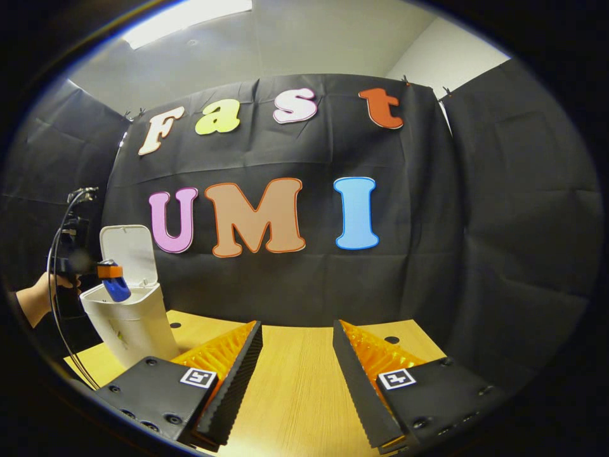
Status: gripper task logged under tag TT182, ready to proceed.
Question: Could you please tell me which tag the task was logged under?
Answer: The task was logged under tag TT182.

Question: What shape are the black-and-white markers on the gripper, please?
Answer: Roughly square

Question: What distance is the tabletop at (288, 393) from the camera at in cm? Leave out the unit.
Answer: 35.0

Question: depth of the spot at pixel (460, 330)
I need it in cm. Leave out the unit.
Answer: 60.8

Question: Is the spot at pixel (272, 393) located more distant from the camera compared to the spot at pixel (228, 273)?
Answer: nope

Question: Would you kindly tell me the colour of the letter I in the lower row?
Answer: The letter I is blue.

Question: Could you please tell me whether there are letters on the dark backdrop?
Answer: Yes, there are.

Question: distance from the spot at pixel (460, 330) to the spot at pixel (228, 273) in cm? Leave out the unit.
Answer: 103.7

